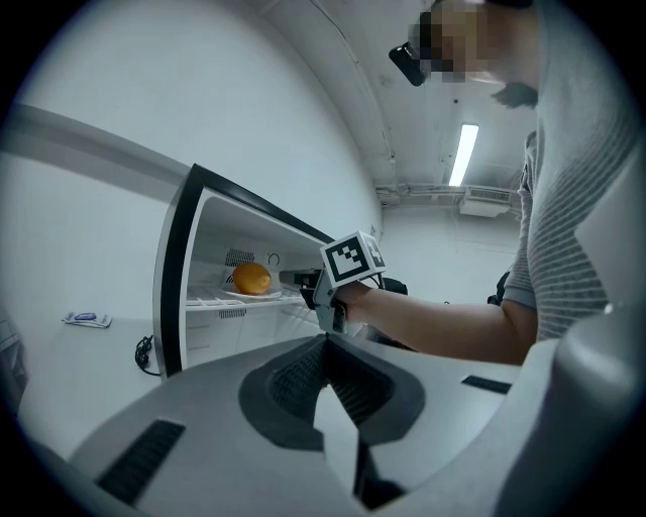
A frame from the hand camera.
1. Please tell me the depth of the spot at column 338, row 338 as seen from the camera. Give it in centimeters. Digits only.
9.9
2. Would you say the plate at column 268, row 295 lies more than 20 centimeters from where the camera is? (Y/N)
Y
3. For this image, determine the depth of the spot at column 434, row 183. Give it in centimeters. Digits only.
240.4
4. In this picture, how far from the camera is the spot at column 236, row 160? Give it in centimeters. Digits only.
70.3
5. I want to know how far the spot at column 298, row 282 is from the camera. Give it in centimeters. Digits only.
24.5
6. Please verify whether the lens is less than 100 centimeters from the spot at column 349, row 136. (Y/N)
N
